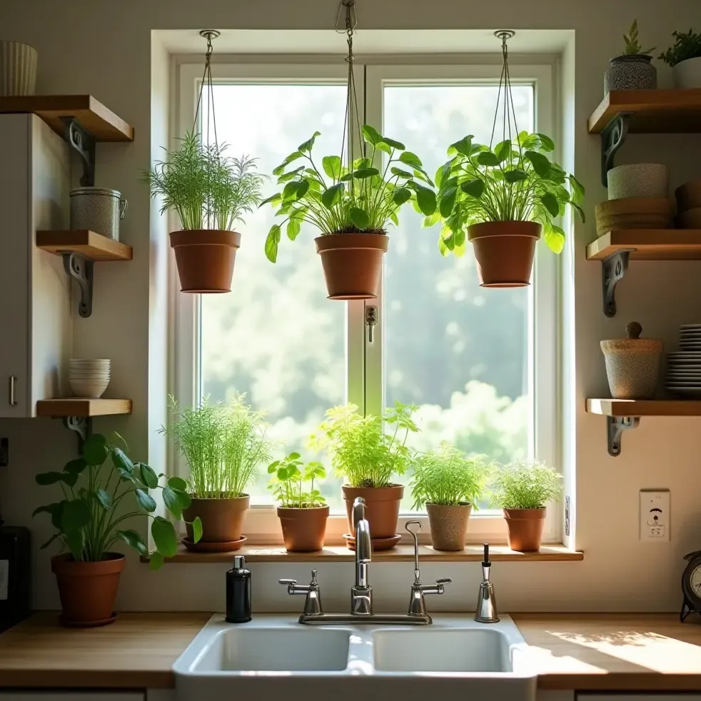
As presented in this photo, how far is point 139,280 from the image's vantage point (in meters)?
2.41

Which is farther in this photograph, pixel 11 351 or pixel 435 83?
pixel 435 83

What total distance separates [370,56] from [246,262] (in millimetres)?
735

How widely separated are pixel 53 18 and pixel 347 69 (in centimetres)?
86

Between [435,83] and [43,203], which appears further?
[435,83]

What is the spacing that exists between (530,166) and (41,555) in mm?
1742

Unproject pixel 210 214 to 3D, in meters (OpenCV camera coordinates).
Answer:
(-0.40, -0.39, 2.41)

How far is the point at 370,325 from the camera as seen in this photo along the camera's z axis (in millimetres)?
2568

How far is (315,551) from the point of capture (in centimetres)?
240

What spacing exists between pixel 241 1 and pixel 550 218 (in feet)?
3.52

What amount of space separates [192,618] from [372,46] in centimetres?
173

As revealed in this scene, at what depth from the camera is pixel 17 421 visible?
239cm

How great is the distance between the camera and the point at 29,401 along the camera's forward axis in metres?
2.10

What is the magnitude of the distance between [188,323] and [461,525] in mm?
1017

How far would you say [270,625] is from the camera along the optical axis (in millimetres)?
2203

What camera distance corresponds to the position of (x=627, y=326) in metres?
2.23

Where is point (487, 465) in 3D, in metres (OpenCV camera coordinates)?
(0.41, 0.34, 2.52)

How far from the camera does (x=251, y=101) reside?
2.62m

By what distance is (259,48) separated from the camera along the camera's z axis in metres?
2.55

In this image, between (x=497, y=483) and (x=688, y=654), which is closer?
(x=688, y=654)

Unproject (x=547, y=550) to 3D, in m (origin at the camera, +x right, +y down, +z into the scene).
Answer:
(0.56, 0.57, 2.42)
